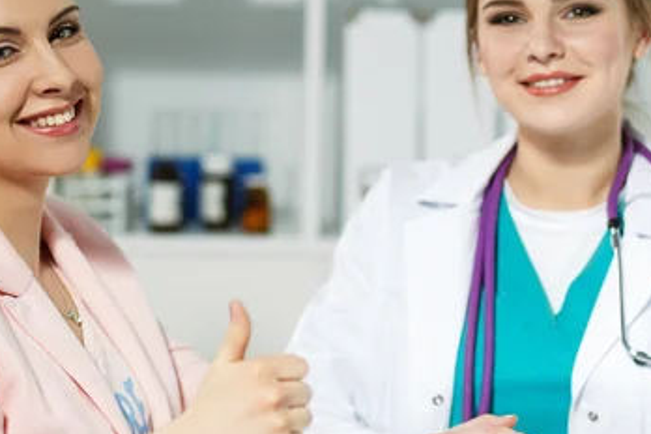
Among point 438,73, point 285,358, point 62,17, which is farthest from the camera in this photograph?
point 438,73

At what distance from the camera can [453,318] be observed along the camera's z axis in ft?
5.73

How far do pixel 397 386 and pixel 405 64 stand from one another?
1.05m

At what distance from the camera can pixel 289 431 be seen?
1080 mm

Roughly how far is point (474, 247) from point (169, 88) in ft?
4.77

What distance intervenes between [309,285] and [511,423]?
4.22 ft

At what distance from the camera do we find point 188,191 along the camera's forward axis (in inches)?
115

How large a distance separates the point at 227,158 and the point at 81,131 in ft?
5.05

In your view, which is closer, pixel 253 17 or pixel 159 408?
pixel 159 408

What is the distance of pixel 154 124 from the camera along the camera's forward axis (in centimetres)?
310

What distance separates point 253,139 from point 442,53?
616 millimetres

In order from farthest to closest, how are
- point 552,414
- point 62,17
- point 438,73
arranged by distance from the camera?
point 438,73 > point 552,414 > point 62,17

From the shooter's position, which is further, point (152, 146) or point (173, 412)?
point (152, 146)

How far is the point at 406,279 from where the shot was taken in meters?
1.79

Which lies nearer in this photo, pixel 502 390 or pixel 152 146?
pixel 502 390

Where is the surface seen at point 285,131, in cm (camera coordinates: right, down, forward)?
(-9, -20, 311)

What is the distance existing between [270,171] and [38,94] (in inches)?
72.1

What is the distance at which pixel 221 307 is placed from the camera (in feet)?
8.90

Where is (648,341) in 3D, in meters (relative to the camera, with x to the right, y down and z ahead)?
(0.41, 0.16, 1.68)

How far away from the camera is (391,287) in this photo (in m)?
1.80

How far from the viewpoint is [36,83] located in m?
1.28

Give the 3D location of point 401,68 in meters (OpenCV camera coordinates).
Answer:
(0.15, -0.30, 2.67)

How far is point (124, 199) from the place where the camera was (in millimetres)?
2818
